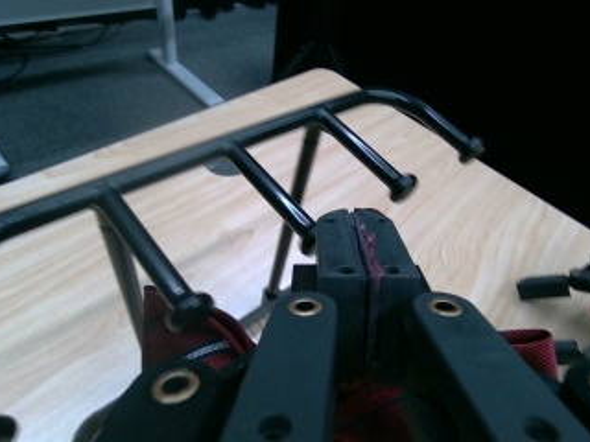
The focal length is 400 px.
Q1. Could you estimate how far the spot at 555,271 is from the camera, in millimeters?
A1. The spot at 555,271 sits about 380 millimeters away.

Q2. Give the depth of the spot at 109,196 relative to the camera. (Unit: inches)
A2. Roughly 4.6 inches from the viewpoint.

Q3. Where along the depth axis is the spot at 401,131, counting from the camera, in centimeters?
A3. Around 50.1 centimeters.

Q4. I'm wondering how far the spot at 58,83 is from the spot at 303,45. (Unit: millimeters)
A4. Looks like 934 millimeters.

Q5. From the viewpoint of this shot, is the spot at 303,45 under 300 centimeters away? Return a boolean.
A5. true

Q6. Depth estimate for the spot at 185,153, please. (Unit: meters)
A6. Roughly 0.133 meters from the viewpoint.

